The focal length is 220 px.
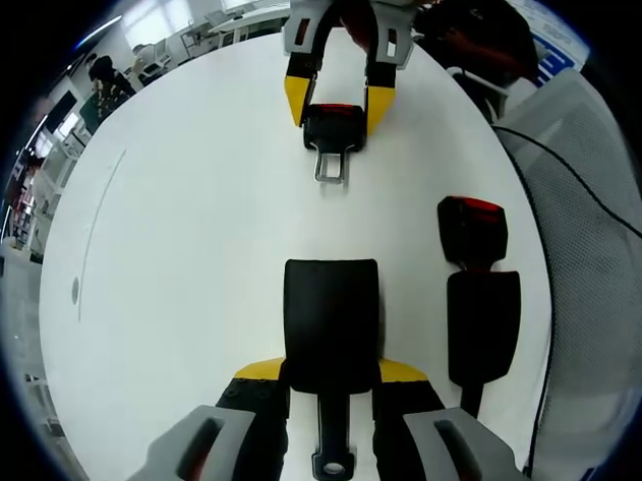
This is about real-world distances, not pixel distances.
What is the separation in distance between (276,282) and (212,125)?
20.2 centimetres

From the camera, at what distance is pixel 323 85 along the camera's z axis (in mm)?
215

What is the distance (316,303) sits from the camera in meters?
0.102

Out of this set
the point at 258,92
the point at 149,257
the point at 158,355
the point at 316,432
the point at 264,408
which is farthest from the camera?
the point at 258,92

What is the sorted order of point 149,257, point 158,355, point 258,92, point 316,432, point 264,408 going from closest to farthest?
point 264,408
point 316,432
point 158,355
point 149,257
point 258,92

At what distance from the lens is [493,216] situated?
0.393 ft

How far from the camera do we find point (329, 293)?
0.336 ft

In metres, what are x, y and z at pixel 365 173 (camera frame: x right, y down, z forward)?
(0.036, -0.055, 0.167)

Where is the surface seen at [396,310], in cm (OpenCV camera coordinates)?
(5.0, 4.6, 13.1)

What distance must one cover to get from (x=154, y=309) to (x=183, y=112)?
0.271 metres

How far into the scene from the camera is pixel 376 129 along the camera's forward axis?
184 millimetres

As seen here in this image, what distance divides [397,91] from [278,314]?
0.909 ft

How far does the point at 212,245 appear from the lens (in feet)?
0.503

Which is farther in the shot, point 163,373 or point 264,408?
point 163,373

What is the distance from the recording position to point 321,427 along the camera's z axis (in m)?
0.085

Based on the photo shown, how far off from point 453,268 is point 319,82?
25.5cm

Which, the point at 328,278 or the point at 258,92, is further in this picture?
the point at 258,92

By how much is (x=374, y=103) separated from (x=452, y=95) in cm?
18.2

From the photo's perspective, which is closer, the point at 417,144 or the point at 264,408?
the point at 264,408

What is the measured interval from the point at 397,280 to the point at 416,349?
50mm

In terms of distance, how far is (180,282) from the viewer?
0.145 meters

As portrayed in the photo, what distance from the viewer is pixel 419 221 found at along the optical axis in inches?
5.93

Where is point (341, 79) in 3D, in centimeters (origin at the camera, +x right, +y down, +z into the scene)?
(2.4, -20.8, 22.0)
